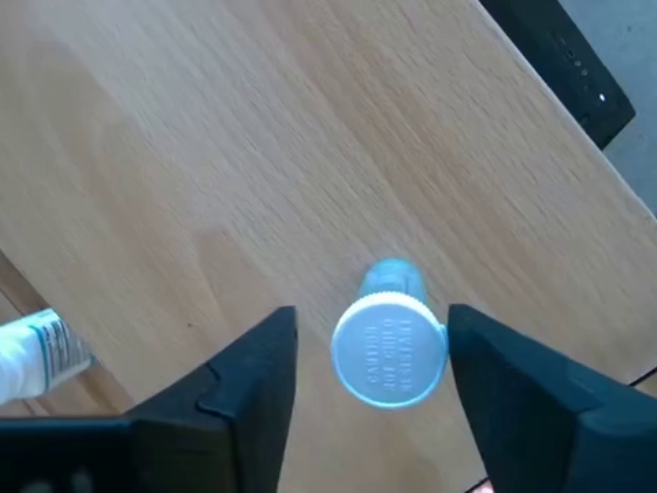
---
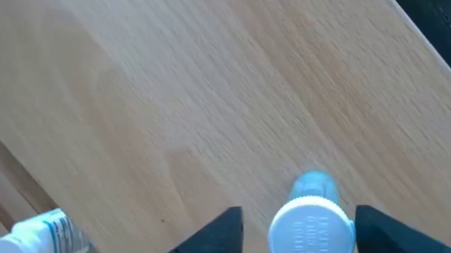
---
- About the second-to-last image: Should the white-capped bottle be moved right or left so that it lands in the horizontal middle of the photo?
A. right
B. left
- A. right
